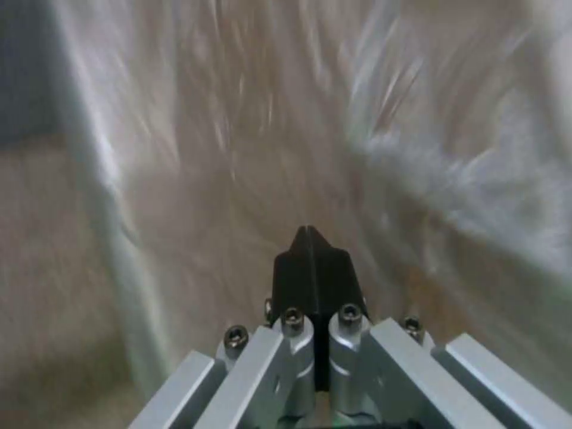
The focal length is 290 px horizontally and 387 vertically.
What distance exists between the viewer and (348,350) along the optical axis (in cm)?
8.6

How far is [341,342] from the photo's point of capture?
87 millimetres

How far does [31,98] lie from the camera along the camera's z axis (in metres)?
0.41

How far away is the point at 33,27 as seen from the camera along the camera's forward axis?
1.218ft

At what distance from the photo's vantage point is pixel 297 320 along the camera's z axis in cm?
9.0

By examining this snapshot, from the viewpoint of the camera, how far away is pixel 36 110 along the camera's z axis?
424mm

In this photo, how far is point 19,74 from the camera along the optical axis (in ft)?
1.27

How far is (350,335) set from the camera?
8.8 cm
